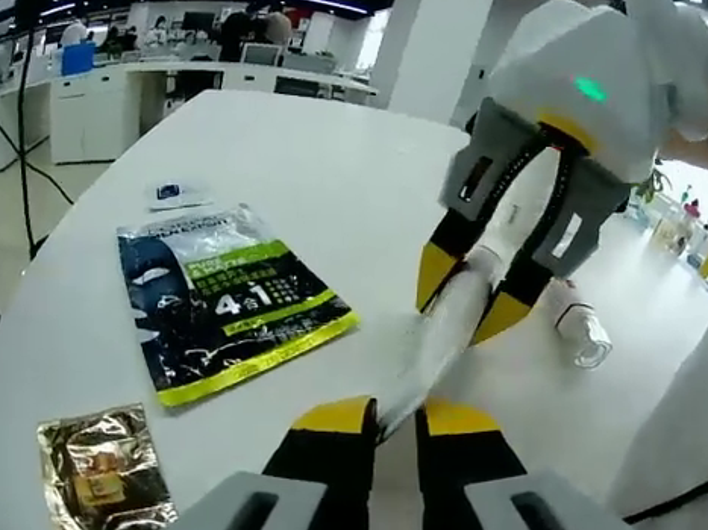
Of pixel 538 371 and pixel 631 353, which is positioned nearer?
pixel 538 371

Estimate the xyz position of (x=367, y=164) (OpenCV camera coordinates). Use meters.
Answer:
(0.018, -0.145, 0.446)

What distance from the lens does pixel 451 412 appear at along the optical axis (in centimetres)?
9.3

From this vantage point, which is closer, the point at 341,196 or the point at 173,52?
the point at 341,196

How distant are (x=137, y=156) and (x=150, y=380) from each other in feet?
1.063

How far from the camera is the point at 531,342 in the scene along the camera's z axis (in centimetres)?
19.9

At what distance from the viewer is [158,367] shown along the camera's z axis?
0.127 metres

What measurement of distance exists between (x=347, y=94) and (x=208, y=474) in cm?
329.7

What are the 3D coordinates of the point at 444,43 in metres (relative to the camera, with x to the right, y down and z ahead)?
(0.747, -1.952, 2.236)

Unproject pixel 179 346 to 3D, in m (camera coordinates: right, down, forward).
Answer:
(-0.089, 0.041, 0.141)

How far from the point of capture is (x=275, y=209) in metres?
0.277

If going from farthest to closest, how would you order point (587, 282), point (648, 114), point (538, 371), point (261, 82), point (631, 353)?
1. point (261, 82)
2. point (587, 282)
3. point (631, 353)
4. point (538, 371)
5. point (648, 114)

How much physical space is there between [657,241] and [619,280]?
21.90 inches

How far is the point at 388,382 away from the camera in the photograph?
0.156 m

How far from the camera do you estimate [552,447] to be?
5.06 inches

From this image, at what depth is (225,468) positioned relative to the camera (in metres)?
0.102

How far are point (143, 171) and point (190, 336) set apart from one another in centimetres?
24.9

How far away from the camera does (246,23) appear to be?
2.856 m

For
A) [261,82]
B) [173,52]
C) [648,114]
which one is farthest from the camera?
[173,52]

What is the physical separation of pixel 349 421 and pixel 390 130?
29.13 inches

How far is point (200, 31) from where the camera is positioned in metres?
3.408

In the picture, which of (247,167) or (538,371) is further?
(247,167)
